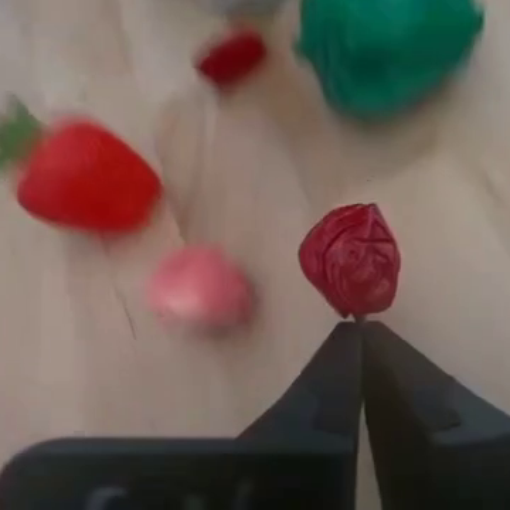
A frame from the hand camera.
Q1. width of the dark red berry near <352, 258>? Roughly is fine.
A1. ~2 cm

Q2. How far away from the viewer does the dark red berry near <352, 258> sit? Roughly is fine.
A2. ~10 cm

